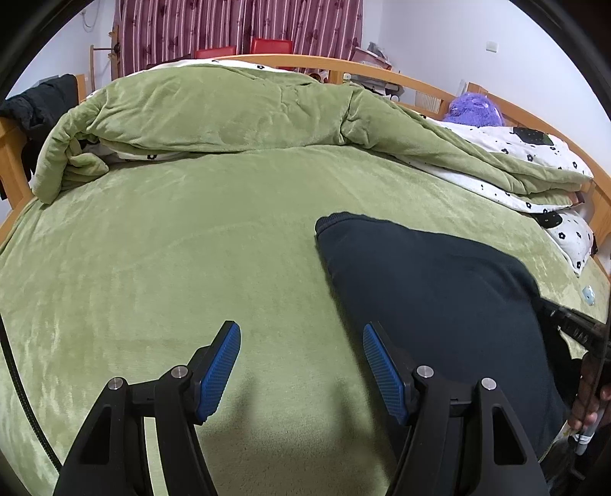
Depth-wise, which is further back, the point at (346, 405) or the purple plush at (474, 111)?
The purple plush at (474, 111)
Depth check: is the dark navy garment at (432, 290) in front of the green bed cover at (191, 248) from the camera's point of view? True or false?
True
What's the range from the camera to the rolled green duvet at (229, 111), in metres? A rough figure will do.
Around 0.46 metres
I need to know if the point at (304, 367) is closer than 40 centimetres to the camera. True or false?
True
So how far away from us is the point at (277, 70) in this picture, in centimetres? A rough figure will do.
Around 59 centimetres
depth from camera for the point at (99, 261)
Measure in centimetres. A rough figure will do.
Around 24 centimetres
